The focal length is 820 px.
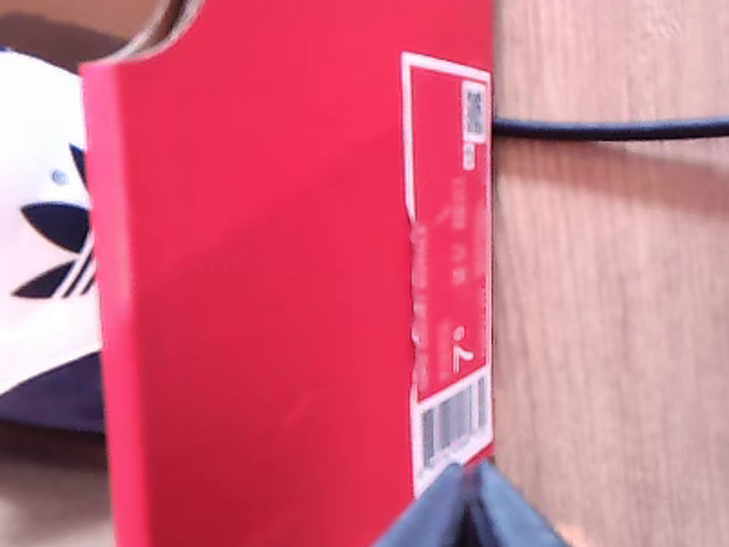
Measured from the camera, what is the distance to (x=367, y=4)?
0.463 feet

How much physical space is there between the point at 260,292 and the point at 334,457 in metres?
0.035

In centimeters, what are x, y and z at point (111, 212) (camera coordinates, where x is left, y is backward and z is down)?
(2.9, -9.9, -0.7)

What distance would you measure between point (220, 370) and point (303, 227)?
0.027 meters

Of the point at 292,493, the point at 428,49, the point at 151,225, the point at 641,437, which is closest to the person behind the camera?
the point at 151,225

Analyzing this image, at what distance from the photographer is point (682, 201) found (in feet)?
0.580

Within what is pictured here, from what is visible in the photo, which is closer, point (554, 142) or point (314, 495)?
point (314, 495)

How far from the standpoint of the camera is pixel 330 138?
13.3 cm

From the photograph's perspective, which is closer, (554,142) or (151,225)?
(151,225)

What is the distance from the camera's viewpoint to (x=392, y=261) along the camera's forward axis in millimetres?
152

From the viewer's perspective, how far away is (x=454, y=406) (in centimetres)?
17.9

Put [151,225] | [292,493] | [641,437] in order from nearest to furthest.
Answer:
1. [151,225]
2. [292,493]
3. [641,437]

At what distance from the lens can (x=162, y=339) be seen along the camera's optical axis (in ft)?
0.340

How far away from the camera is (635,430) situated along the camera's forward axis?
7.30 inches

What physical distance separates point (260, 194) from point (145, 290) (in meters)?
0.025

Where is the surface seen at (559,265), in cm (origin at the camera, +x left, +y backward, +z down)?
(-4.7, -19.4, -0.2)

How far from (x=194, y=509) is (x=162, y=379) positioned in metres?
0.019

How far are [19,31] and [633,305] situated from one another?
213 mm

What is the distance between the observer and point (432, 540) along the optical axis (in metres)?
0.101

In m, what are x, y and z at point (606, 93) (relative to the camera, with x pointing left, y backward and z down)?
(-0.055, -0.185, -0.041)

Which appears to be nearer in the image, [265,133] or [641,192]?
[265,133]

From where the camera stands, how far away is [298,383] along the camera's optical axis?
12.8 cm

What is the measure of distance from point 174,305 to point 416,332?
0.066 m
